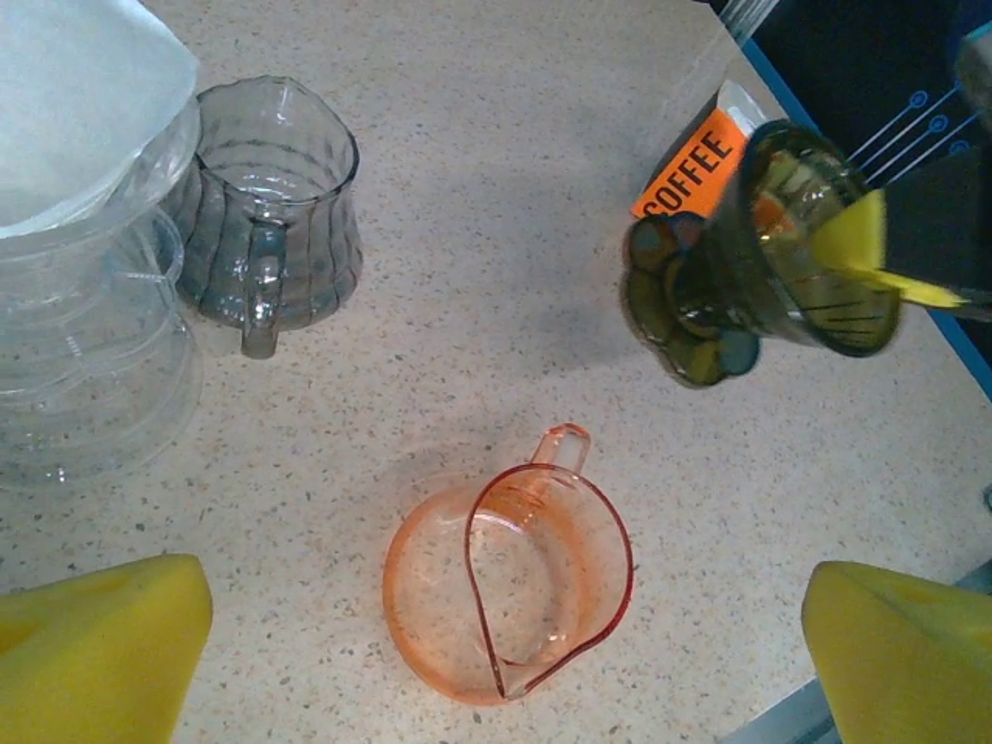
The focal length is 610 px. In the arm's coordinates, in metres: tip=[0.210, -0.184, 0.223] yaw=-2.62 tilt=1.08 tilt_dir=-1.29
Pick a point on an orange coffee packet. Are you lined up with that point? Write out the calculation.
Orange coffee packet: at (693, 161)
Going straight down, the gripper lands at: (305, 687)
Offset right in the image ≈ 0.214 m
Offset up in the image ≈ 0.354 m
Image right, in the arm's axes = (cos(yaw), sin(yaw)) = (cos(-2.62), sin(-2.62)) = (-0.867, -0.498)
Image up, in the arm's axes = (-sin(yaw), cos(yaw)) = (0.498, -0.867)
Move = offset right × image right + offset up × image up = 0.214 × (-0.867, -0.498) + 0.354 × (0.498, -0.867) = (-0.009, -0.413) m
New position = tip + move = (0.210, -0.184) + (-0.009, -0.413) = (0.201, -0.597) m
Length of the move = √((-0.009)² + (-0.413)²) = 0.413 m
Lined up (within 0.02 m)? 0.413 ≥ 0.02, so no
